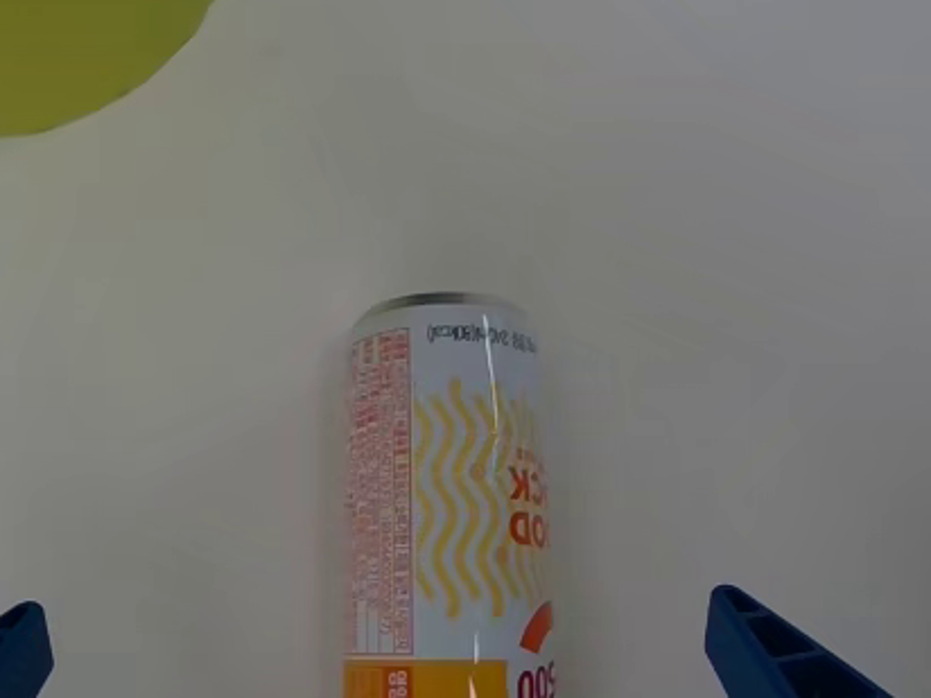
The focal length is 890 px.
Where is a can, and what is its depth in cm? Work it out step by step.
Position in the image: (453, 590)
Edge pixels: (346, 590), (554, 590)
Span in pixels = 554 - 346 = 208 px
True span ≈ 4.9 cm
Depth = focal length · true span / span in pixels = 890 · 4.9 / 208 = 21.0 cm
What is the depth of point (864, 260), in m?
0.259
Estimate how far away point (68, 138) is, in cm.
30.6
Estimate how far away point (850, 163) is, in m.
0.271
